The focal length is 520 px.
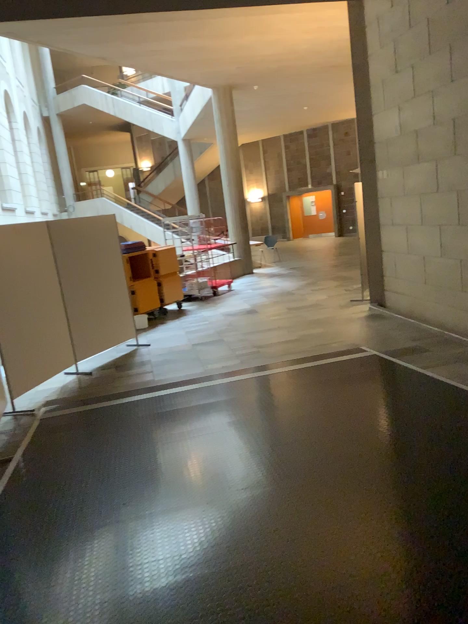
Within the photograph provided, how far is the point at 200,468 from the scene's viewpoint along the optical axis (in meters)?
3.34

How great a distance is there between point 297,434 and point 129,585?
1.70m

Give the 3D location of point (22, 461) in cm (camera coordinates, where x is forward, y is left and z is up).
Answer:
(409, 168, -119)

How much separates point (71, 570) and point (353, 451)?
5.83 feet

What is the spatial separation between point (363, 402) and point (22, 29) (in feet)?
11.8

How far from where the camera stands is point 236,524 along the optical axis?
2629mm

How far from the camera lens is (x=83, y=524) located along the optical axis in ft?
9.36

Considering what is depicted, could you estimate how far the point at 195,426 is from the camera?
411 cm

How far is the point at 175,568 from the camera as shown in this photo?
7.69 ft

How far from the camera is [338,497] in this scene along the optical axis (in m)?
2.75

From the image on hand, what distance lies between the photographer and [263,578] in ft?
7.19

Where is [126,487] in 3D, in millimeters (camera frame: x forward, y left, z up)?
(3219, 673, -1104)

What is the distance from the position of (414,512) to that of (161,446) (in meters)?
1.91

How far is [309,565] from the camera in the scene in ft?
7.30

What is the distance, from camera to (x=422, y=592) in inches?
78.6

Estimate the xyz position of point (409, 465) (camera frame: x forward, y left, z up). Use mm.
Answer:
(2992, -1010, -899)
